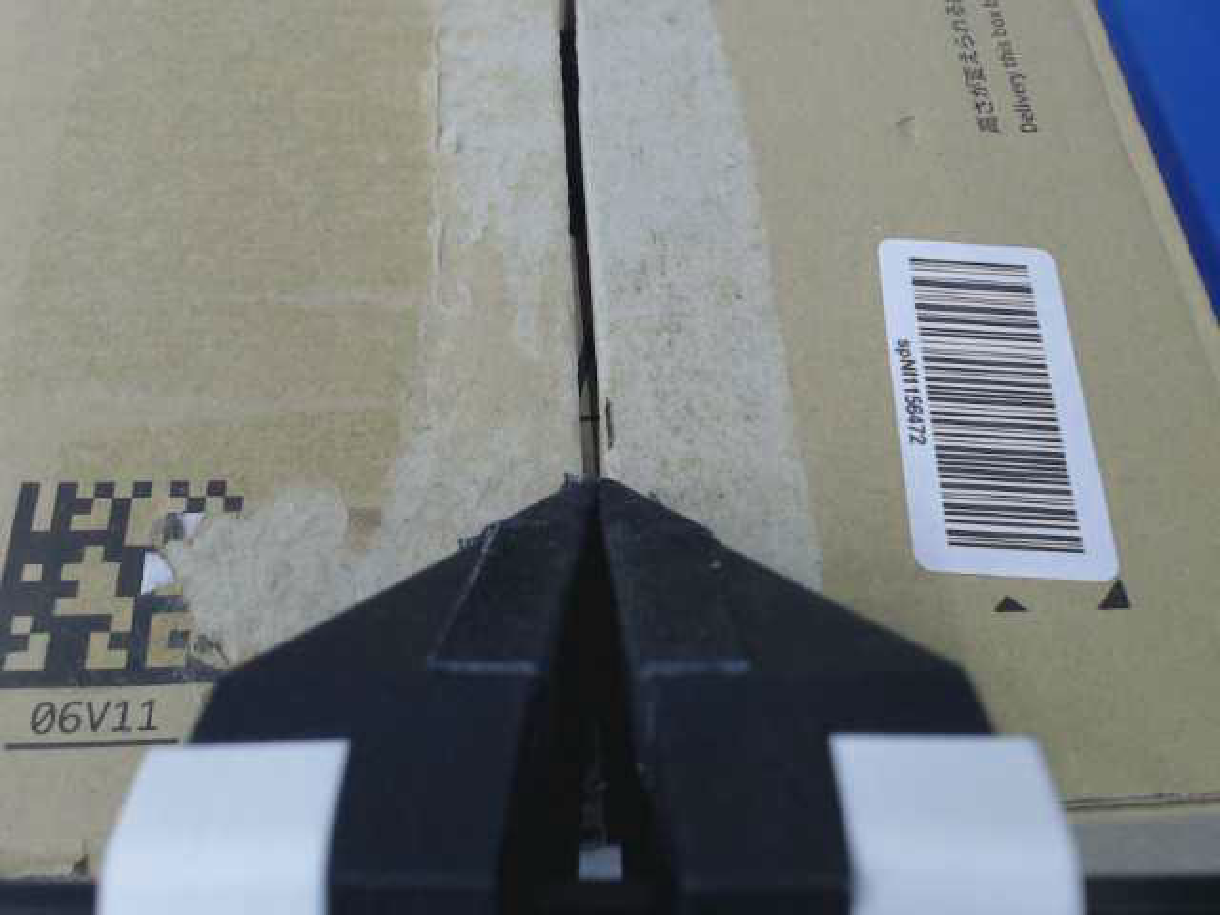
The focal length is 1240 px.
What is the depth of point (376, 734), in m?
0.087
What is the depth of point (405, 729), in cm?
8.8
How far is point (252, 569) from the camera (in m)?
0.171
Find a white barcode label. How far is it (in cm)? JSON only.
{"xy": [1005, 500], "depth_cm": 18.2}
